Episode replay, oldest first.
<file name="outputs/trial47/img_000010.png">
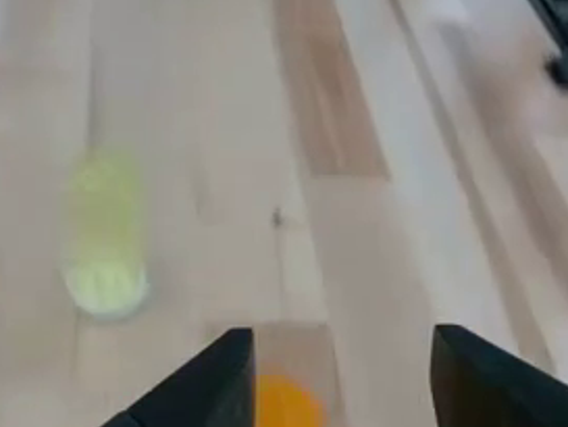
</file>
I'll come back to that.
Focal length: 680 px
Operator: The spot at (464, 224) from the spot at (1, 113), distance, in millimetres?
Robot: 205 mm
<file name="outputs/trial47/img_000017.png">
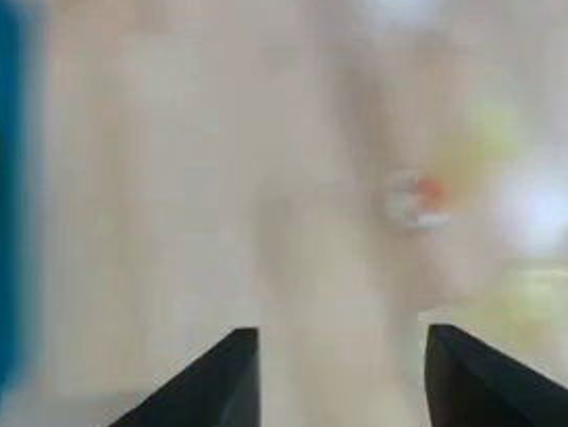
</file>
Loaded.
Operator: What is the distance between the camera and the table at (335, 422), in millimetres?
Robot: 234 mm
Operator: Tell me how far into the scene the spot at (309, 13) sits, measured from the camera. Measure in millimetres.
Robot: 334 mm
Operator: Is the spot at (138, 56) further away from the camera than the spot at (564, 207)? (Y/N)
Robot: N
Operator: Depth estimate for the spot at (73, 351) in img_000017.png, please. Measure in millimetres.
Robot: 212 mm
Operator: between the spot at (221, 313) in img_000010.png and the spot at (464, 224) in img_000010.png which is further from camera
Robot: the spot at (464, 224) in img_000010.png
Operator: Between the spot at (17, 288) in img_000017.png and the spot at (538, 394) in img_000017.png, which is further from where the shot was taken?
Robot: the spot at (17, 288) in img_000017.png
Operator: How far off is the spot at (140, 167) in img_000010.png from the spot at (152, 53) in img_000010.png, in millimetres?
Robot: 79 mm
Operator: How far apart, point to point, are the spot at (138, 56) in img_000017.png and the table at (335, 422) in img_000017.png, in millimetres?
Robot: 164 mm
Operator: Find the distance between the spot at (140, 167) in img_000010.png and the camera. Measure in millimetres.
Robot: 282 mm
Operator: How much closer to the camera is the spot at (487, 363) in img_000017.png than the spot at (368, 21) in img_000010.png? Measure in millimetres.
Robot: 304 mm
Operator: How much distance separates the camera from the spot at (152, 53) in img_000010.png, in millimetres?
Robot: 333 mm
